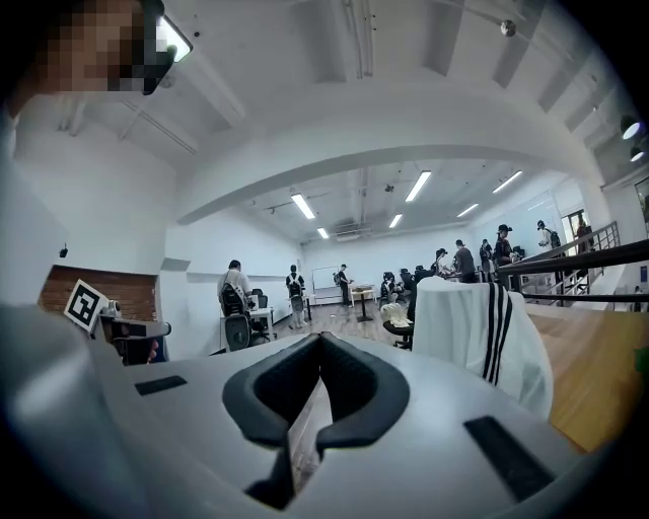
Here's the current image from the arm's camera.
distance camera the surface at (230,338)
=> 167.7 centimeters
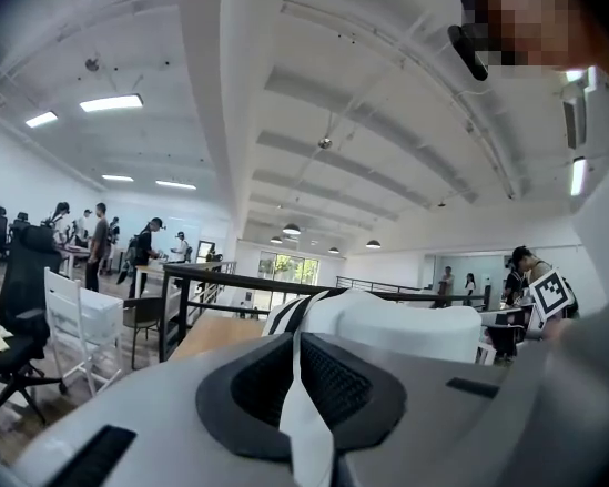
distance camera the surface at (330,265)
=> 663.4 centimeters
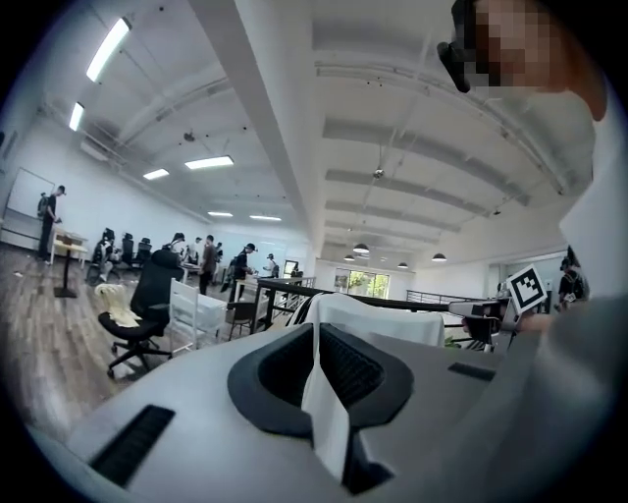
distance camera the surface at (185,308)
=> 100.6 centimeters
